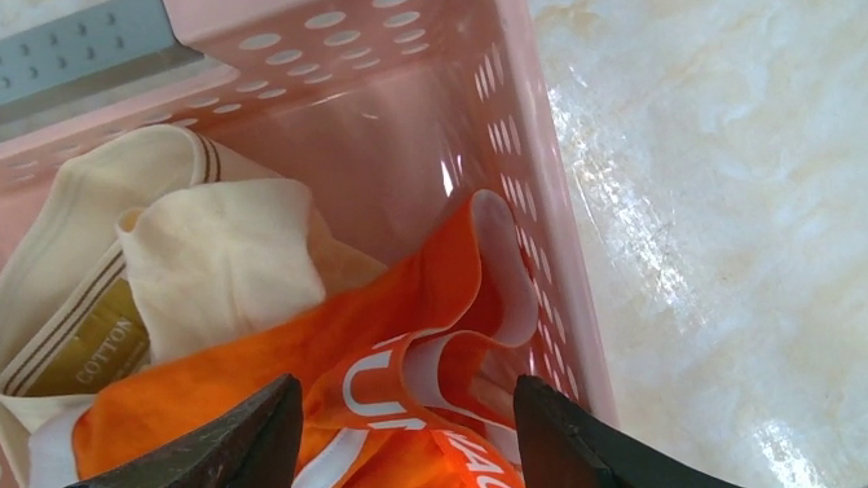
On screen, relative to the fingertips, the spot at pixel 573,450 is lower.
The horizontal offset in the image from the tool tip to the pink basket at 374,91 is 0.013 meters to the left.
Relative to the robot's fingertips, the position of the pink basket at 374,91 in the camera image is higher.
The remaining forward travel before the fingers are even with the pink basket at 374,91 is 0.092 meters.
